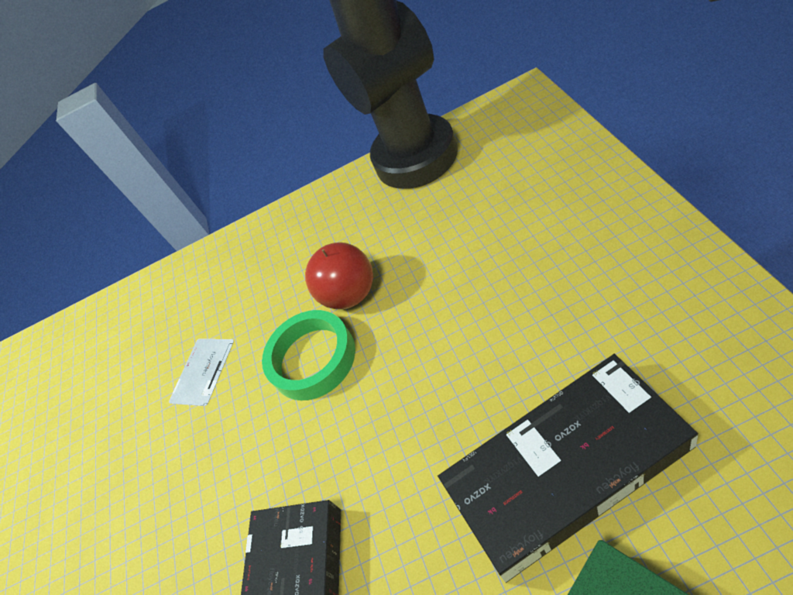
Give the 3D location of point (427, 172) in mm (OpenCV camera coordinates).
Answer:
(38, -156, 739)

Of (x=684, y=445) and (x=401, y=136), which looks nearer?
(x=684, y=445)

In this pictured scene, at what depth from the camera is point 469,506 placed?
0.472m

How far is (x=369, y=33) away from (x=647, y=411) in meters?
0.448

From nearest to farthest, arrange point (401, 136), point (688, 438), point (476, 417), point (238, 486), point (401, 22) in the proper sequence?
1. point (688, 438)
2. point (476, 417)
3. point (238, 486)
4. point (401, 22)
5. point (401, 136)

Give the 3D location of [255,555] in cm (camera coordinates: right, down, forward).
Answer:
(-12.0, 22.0, 50.5)

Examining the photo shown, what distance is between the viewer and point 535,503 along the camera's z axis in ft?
1.502

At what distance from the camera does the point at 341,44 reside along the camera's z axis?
63.4 cm

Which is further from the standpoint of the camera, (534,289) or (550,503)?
(534,289)

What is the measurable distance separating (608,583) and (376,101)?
51.1 cm

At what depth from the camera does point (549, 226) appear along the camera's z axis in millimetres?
653

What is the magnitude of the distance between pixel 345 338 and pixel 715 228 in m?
0.386

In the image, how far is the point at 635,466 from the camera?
451 millimetres

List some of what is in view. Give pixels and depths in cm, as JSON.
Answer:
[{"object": "box", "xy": [565, 464], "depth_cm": 46.8}, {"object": "card", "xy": [201, 372], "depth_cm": 68.8}]

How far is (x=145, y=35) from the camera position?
3.918 meters

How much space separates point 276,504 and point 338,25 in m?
0.485

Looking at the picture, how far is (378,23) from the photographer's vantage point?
1.974 feet

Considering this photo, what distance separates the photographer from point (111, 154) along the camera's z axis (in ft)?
6.706
